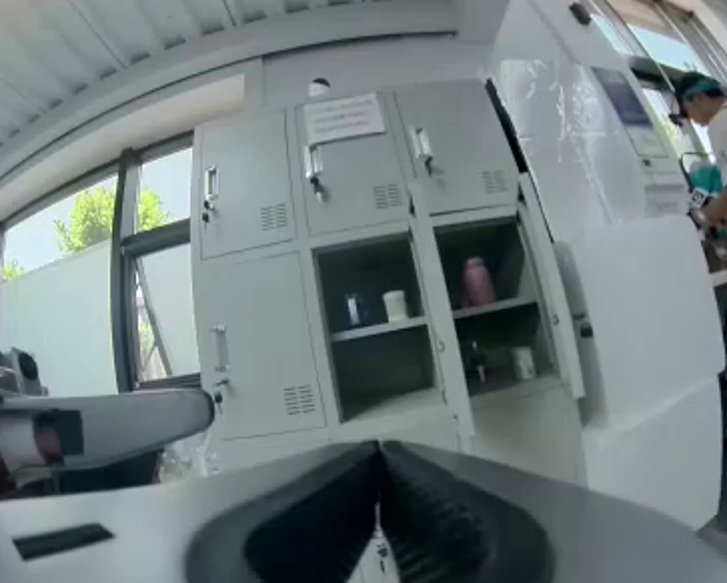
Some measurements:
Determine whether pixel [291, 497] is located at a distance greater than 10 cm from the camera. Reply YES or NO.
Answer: NO
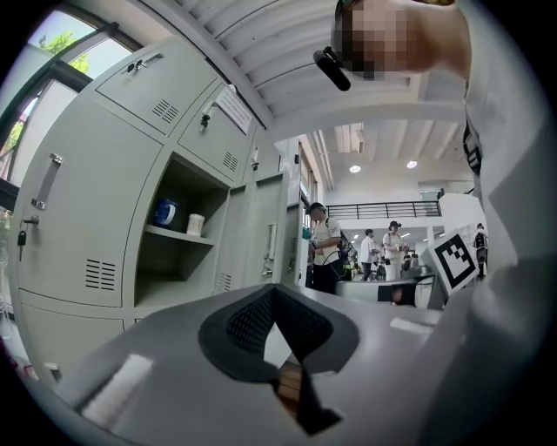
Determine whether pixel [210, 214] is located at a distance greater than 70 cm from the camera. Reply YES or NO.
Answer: NO
